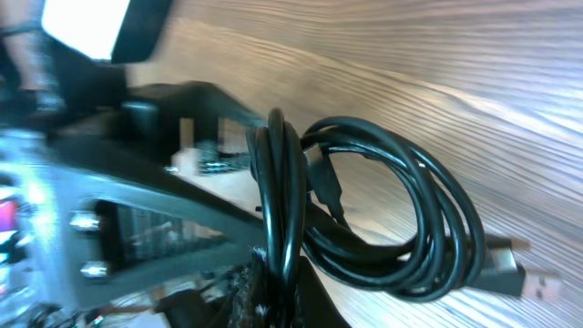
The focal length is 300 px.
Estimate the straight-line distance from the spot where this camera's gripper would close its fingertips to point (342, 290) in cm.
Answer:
32.0

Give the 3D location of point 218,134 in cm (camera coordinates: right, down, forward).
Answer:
(-4.9, -1.9, 20.3)

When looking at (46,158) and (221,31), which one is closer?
(46,158)

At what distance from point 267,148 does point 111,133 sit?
91 millimetres

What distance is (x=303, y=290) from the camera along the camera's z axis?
0.069 metres

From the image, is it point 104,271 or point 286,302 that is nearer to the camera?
point 286,302

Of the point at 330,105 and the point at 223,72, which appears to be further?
the point at 223,72

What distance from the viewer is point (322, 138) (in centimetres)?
12.4

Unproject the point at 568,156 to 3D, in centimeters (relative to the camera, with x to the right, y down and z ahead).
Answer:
(22.2, -0.5, 23.2)

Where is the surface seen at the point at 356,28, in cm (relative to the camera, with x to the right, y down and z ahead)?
(8.3, -16.5, 36.2)

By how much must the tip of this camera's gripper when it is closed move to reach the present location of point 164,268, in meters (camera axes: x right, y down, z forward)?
(-0.046, 0.005, 0.015)

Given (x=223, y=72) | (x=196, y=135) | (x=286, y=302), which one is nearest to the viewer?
(x=286, y=302)

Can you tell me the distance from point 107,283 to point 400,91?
314mm

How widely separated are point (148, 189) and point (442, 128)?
0.287 meters

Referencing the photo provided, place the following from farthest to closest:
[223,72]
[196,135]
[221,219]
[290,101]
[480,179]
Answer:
[223,72]
[290,101]
[480,179]
[196,135]
[221,219]

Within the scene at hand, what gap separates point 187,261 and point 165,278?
0.011m

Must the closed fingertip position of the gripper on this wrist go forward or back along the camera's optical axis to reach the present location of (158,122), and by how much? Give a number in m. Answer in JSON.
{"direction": "forward", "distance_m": 0.060}

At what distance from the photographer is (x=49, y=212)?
95 mm

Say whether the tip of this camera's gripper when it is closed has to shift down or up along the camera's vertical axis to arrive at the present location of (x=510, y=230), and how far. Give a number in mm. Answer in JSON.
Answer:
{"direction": "down", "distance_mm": 25}

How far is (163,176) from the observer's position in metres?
0.101

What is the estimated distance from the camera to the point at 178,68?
68.5 centimetres

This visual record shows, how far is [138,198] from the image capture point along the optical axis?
0.313ft

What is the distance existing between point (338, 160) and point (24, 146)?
32.1 cm

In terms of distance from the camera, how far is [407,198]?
0.320 meters

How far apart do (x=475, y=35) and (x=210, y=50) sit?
0.470 meters

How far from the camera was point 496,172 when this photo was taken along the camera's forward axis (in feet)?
0.868

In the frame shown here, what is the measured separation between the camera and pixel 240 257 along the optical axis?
111mm
